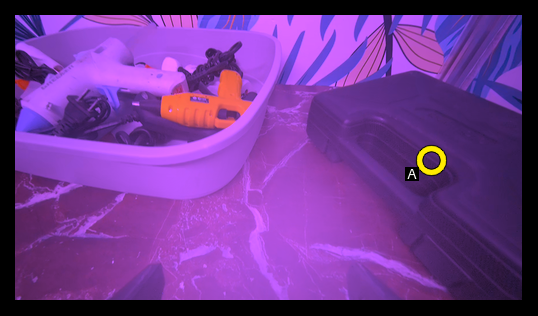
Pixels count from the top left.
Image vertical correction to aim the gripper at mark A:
up
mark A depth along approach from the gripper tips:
10 cm
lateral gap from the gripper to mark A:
right 16 cm
